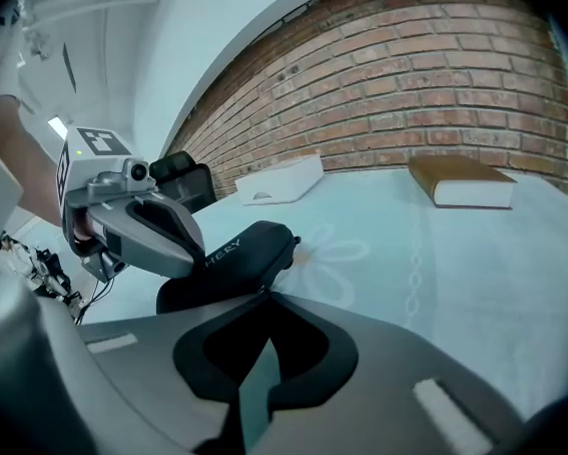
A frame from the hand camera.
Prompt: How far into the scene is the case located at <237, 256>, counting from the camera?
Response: 0.136 metres

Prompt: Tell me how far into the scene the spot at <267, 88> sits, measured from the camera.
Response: 0.533 metres

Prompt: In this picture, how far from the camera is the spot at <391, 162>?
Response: 0.443 metres

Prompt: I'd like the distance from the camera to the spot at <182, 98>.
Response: 0.696 metres

